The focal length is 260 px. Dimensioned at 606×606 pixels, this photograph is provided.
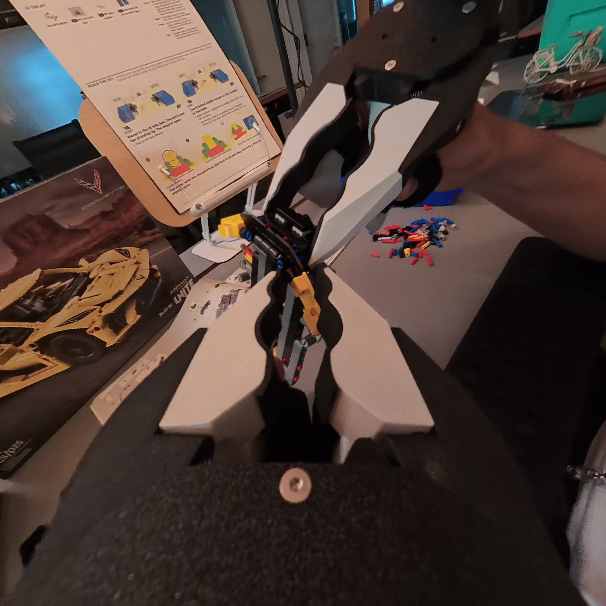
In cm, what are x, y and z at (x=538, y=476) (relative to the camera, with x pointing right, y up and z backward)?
(17.3, -12.7, -19.5)

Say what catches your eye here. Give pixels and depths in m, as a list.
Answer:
- teal cabinet (576, 41): 0.806 m

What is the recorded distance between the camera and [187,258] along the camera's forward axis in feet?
2.21

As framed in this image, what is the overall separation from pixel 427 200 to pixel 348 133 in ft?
1.40

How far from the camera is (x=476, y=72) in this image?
0.13m

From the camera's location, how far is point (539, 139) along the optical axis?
0.733 feet

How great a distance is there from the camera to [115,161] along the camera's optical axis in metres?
0.45

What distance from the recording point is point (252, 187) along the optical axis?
25.02 inches

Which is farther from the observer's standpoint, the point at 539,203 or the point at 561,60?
the point at 561,60

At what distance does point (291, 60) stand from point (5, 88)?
12.289 ft

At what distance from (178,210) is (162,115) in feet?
0.56

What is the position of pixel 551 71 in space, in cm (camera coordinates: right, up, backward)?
(80.9, 75.8, -86.1)

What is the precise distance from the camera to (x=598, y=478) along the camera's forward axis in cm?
20.2

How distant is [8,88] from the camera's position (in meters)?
2.58

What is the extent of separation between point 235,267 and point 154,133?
11.00 inches

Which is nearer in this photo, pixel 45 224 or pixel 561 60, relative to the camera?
pixel 45 224

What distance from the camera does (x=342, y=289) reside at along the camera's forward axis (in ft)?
0.38

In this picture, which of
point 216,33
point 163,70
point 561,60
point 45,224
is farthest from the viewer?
point 216,33
